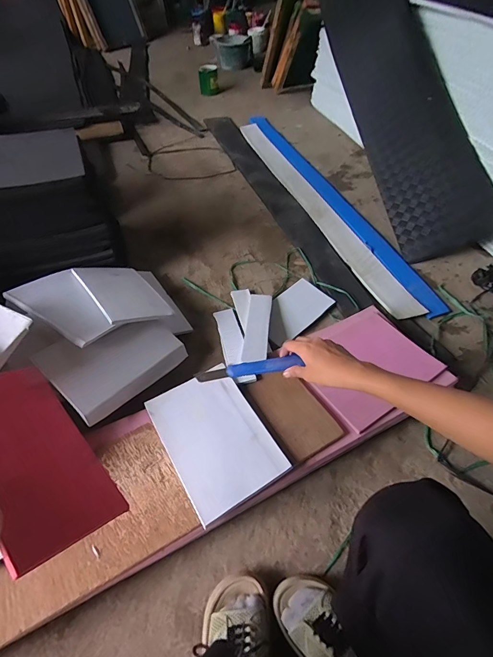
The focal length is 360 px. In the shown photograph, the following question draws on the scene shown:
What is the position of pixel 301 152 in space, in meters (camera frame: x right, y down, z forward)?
(0.250, -0.801, 1.618)

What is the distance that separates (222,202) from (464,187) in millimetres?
847

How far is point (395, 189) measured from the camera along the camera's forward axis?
1156mm

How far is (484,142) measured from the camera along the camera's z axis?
1.098 m

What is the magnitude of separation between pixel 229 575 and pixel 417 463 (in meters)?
0.422

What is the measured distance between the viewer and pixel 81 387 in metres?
0.712

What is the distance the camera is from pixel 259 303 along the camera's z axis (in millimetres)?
971

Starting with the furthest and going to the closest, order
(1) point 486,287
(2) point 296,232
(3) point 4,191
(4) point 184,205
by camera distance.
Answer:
(4) point 184,205 > (2) point 296,232 > (1) point 486,287 > (3) point 4,191

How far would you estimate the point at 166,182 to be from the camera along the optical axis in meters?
1.491

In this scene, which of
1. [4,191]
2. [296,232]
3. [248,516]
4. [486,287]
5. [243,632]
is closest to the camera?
[243,632]

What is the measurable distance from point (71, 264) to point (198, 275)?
0.349 m

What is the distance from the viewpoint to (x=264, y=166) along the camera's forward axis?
149.6 cm

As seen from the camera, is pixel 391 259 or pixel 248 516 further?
pixel 391 259

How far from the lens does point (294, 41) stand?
180.9 cm

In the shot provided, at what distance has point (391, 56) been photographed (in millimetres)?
1336

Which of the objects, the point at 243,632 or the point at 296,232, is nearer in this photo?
the point at 243,632

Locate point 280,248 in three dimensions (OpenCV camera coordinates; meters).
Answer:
(0.109, -0.258, 1.149)

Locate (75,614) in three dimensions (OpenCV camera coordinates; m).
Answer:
(-0.278, 0.466, 0.578)

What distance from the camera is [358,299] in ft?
3.340

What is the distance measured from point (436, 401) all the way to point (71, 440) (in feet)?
1.529

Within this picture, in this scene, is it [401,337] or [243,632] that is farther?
[401,337]

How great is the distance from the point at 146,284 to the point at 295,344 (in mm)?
582

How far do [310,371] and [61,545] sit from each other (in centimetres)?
35.3
